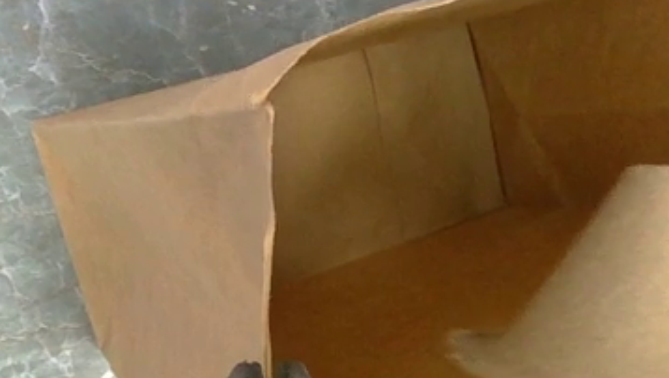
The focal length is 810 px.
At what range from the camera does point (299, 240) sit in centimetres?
41.1

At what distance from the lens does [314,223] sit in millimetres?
411

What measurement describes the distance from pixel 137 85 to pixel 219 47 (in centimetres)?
4.8

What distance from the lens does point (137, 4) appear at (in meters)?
0.413

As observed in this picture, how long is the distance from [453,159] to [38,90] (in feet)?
0.691

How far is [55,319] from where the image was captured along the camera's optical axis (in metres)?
0.397

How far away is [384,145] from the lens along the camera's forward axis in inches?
16.22

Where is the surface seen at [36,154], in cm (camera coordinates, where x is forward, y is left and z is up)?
(39.2, 14.7, 1.7)

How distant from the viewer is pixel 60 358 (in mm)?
398

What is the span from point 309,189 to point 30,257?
0.143 meters

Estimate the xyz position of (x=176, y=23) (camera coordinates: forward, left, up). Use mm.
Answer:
(421, 82, 84)

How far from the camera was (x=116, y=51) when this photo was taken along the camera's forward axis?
1.342ft

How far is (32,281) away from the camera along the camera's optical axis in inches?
15.44

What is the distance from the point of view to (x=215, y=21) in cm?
43.0

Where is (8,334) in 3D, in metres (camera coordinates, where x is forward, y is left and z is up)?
(0.387, 0.163, -0.072)

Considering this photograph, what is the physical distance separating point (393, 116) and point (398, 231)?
0.060 metres
